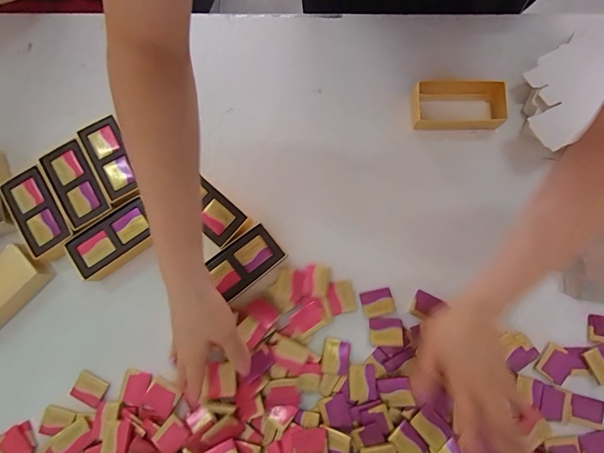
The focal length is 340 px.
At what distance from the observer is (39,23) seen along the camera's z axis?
0.504 metres

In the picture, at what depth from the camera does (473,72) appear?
0.492 metres

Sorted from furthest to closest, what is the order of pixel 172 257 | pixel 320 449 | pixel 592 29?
pixel 592 29, pixel 320 449, pixel 172 257

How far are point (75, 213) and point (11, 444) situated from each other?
0.282m

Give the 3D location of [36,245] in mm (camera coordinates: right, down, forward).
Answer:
(-332, 24, 420)

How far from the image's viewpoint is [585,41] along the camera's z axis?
44.1 centimetres

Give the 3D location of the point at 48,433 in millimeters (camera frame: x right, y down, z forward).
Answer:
(-310, 253, 410)

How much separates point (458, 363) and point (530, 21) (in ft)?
1.555

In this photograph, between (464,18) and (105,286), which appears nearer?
(105,286)

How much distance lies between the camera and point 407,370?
39.6cm

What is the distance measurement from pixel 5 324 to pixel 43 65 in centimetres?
38.2

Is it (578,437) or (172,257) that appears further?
(578,437)

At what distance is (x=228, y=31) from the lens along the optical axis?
19.41 inches

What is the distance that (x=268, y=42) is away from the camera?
50.3cm

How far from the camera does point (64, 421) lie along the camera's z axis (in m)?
0.405

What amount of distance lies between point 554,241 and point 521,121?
8.86 inches

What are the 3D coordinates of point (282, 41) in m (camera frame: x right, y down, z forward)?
(-0.029, -0.278, 0.505)

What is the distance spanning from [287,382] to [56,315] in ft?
1.043

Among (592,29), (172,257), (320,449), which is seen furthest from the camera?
(592,29)

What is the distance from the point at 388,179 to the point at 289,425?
1.160ft

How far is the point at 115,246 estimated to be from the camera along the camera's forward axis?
42.0cm

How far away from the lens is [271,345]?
40.8cm
